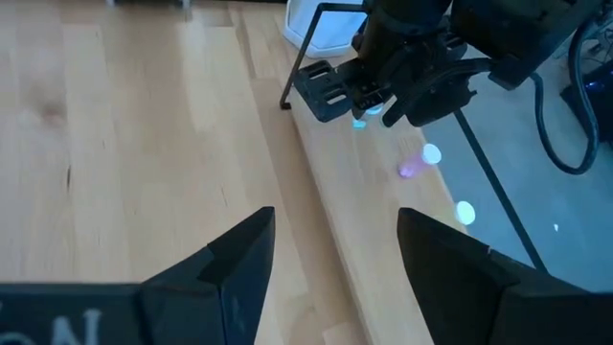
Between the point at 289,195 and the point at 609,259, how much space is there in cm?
232.4

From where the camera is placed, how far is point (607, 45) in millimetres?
2478

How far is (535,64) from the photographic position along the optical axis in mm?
193

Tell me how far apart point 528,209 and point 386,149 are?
177.4cm

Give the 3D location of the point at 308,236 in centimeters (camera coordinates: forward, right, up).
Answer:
(40.9, 0.5, -8.9)

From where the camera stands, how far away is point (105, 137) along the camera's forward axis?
38.0cm

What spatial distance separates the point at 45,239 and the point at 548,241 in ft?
7.119

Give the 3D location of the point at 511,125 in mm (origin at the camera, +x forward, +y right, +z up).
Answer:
(2026, 1361, 286)

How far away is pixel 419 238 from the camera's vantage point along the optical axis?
8.8cm

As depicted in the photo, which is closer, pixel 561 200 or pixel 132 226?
pixel 132 226

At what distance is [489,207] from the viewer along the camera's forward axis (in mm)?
1679

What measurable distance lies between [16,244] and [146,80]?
0.242 metres

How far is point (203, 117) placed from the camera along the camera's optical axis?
43.1 centimetres

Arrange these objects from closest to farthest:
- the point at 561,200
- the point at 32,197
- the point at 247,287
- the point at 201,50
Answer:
the point at 247,287 → the point at 32,197 → the point at 201,50 → the point at 561,200

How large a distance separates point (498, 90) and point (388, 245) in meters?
2.236

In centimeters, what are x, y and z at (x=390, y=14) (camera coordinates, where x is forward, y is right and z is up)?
(24.0, 6.6, 11.9)

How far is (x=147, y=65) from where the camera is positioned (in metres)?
0.436

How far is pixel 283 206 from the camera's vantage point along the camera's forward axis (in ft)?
1.360

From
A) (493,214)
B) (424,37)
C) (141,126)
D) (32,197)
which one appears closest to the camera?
(424,37)

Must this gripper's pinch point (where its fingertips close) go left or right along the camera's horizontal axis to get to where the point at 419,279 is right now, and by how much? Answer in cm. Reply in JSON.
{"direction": "right", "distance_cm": 2.2}

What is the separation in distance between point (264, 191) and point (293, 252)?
88mm

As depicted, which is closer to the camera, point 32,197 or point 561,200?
point 32,197

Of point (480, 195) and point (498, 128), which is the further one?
point (498, 128)

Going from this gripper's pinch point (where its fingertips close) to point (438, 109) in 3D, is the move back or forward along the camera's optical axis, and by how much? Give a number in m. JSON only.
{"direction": "forward", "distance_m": 0.152}

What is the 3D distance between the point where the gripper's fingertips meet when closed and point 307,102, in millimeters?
191

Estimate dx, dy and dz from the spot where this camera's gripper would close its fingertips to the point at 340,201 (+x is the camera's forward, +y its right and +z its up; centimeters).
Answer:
(28.4, 3.4, -2.3)

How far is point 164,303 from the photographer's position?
4.0cm
